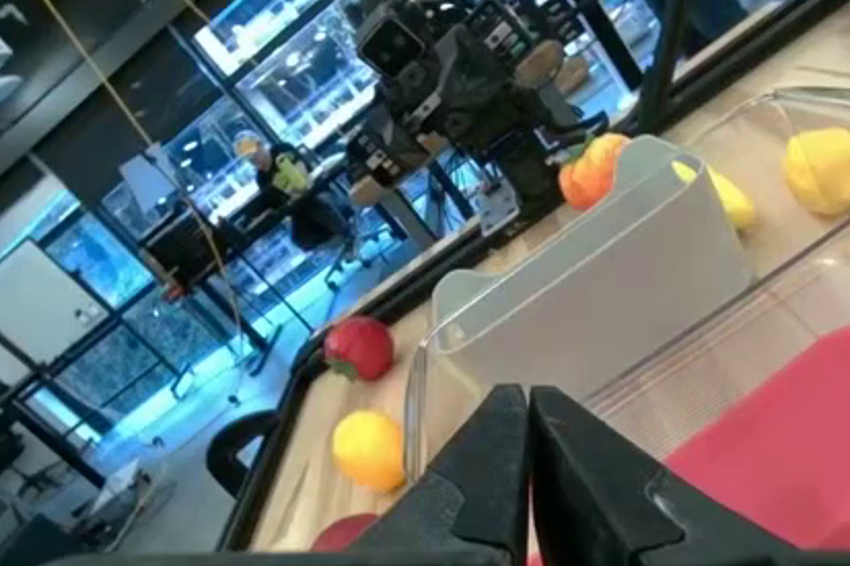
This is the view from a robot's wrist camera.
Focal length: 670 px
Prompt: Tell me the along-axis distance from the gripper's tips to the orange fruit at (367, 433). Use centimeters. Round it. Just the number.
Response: 31

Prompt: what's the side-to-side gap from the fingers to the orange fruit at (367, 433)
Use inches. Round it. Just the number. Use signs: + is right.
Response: -3

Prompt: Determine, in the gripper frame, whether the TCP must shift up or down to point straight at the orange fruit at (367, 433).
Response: down

